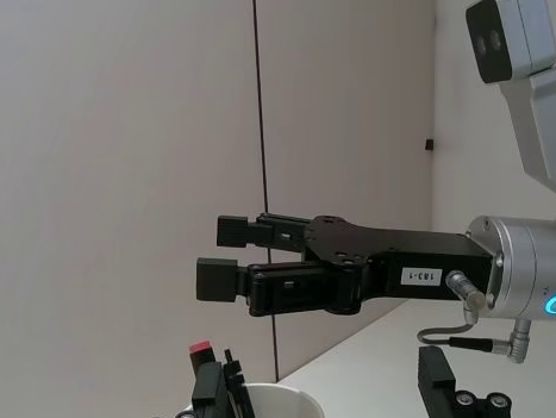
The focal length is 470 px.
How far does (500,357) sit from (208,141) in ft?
1.53

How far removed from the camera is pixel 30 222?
33.6cm

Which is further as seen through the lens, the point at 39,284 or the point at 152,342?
the point at 152,342

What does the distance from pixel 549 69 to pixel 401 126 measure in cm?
50.1

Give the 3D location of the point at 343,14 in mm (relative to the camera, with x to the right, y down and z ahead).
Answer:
(83, -244, 588)

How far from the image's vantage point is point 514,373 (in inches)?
22.04

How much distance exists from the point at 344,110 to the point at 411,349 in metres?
0.34

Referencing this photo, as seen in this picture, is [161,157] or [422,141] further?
[422,141]

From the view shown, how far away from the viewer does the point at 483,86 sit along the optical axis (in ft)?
2.37

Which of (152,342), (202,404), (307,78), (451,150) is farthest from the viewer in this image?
(451,150)

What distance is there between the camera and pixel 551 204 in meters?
0.67

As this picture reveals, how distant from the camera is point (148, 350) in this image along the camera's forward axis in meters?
0.41

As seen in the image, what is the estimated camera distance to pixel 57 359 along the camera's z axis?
35.5 centimetres

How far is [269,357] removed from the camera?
0.54 meters

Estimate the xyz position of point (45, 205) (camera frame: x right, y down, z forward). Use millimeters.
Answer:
(-166, -2, 343)

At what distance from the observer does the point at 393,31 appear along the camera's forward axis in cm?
68.0

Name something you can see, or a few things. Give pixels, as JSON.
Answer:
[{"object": "dark pen", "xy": [232, 416]}]

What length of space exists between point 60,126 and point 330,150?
1.104ft
